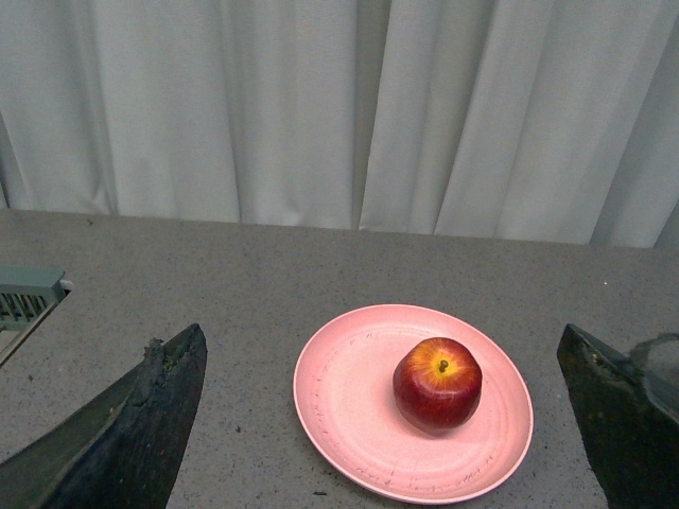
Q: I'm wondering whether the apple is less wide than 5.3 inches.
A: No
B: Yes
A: B
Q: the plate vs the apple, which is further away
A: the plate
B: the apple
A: A
